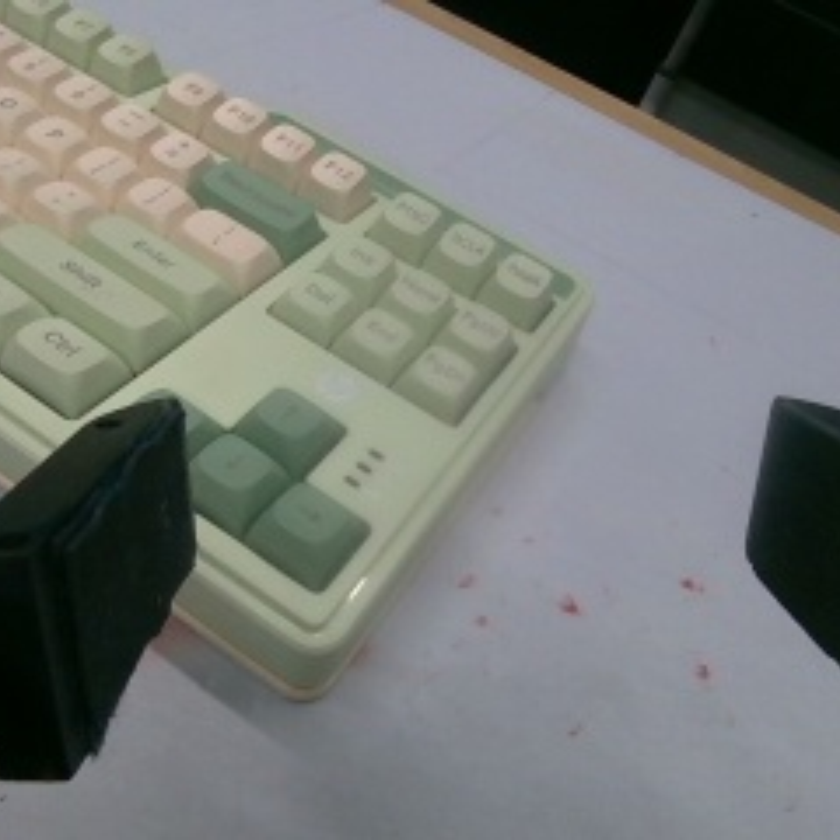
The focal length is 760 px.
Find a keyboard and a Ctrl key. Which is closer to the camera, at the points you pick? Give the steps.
Keyboard: at (50, 232), depth ~ 19.4 cm
Ctrl key: at (61, 362), depth ~ 16.2 cm
Compare the depths: 16.2 < 19.4
Answer: Ctrl key
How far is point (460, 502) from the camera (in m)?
0.186
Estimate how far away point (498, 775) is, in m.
0.158
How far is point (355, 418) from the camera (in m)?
0.182
